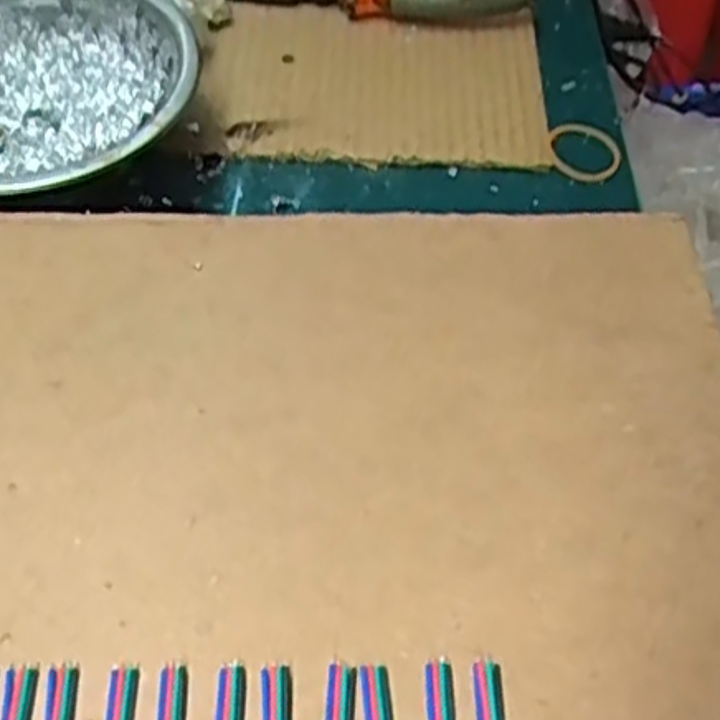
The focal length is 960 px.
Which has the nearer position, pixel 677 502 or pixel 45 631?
pixel 45 631

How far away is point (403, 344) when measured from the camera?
0.288 metres

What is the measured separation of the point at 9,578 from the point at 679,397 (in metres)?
0.190

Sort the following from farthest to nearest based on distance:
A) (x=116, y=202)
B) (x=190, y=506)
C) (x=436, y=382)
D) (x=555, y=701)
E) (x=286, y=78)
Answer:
(x=286, y=78) > (x=116, y=202) > (x=436, y=382) > (x=190, y=506) > (x=555, y=701)

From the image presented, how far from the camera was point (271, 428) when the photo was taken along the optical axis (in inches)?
10.64

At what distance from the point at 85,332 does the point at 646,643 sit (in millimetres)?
179

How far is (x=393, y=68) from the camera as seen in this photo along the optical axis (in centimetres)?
41.6

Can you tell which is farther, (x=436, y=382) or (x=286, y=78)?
(x=286, y=78)

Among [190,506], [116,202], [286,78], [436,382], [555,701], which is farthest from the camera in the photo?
[286,78]

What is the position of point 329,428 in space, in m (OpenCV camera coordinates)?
(-0.009, 0.019, 0.271)

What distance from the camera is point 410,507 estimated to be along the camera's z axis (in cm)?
25.5

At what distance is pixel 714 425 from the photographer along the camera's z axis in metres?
0.274

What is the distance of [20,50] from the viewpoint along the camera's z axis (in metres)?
0.391

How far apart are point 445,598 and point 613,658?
0.042 meters

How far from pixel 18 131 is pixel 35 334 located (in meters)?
0.125

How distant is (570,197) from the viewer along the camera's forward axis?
388 mm

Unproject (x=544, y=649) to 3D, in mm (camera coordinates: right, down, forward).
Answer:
(45, 70, 234)

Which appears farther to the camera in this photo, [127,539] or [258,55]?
[258,55]

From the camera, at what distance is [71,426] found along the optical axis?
268 millimetres

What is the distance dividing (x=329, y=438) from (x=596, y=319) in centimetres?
9.1

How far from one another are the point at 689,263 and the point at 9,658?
227 millimetres

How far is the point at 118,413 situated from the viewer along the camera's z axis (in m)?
0.271

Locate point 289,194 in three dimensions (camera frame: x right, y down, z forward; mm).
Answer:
(-27, -65, 373)
